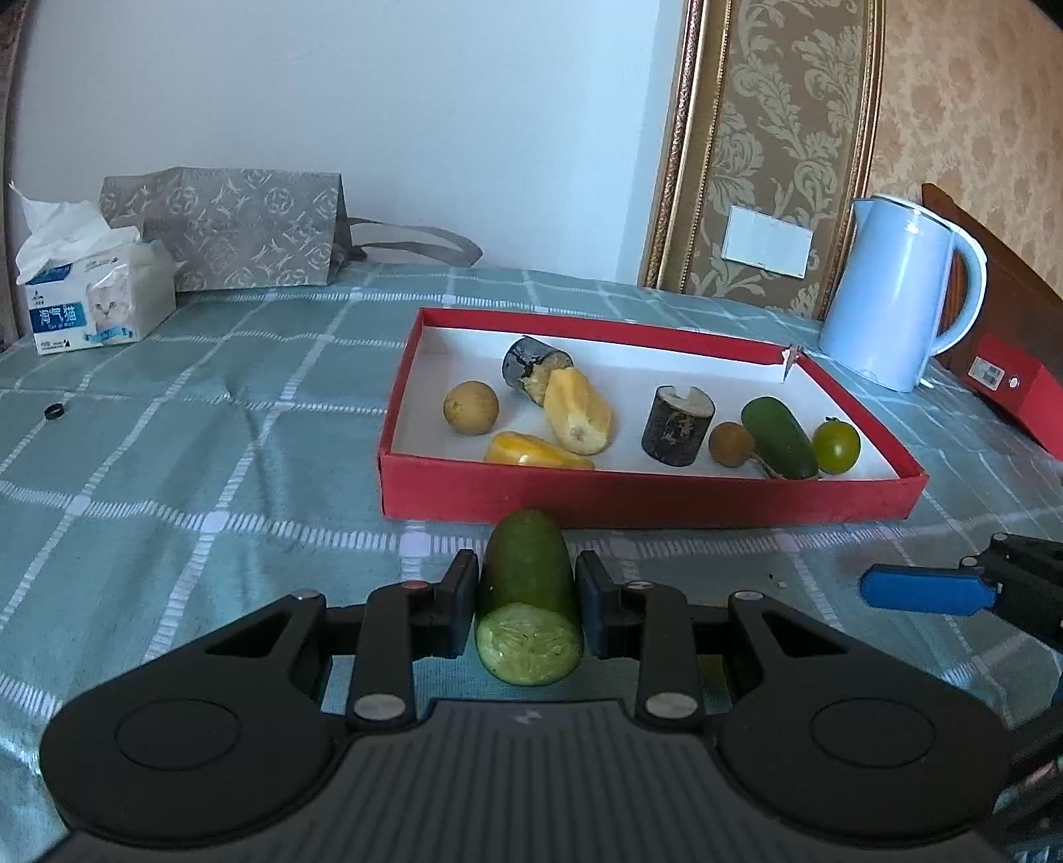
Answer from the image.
Q: Between the small yellowish round fruit located at 470,405 and the green tomato located at 836,441, which would min() with key set to pixel x return, the green tomato located at 836,441 or the small yellowish round fruit located at 470,405?
a. the green tomato b. the small yellowish round fruit
A: b.
Q: Suppose a gust pushed the small yellowish round fruit located at 470,405 leftward in the camera's view. Would that bring it nearer to the green tomato located at 836,441 side to side?
a. no b. yes
A: a.
Q: If both were the same real size, which would look bigger in the photo: the small yellowish round fruit located at 470,405 or the pale blue kettle?
a. the small yellowish round fruit b. the pale blue kettle
A: a.
Q: If the pale blue kettle and the green tomato located at 836,441 were slid sideways until both sat on one line of sight from the camera, which would block the view of the other, the green tomato located at 836,441 or the pale blue kettle?
a. the green tomato b. the pale blue kettle
A: a.
Q: Suppose the planner flips the frame vertically. Which side, left or right, holds the pale blue kettle?
a. left b. right
A: b.
